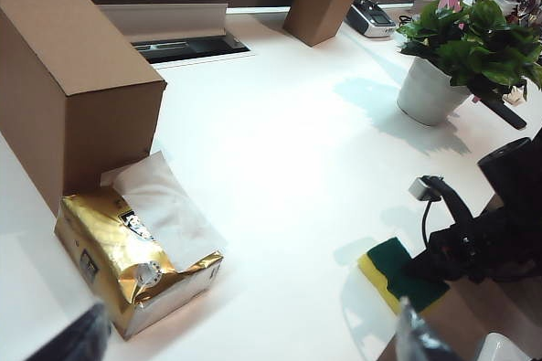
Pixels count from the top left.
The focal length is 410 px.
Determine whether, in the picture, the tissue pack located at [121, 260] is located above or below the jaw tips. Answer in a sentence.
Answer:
The tissue pack located at [121, 260] appears above the jaw tips in the picture.
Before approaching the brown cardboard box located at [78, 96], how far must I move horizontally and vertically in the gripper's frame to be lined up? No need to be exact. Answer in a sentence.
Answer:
It's 17 cm left and 4 cm down in the gripper's frame.
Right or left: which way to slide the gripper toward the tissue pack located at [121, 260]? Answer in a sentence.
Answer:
The lateral correction needed for the tissue pack located at [121, 260] is to the left.
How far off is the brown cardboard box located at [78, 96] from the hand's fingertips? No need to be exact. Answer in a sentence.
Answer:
Right now, the brown cardboard box located at [78, 96] is 30 cm from the gripper tips.
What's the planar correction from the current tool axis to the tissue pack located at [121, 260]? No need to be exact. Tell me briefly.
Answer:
Go 14 cm left and 18 cm down.
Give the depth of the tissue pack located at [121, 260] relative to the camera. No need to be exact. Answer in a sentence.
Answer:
The camera depth at the tissue pack located at [121, 260] is 37 cm.
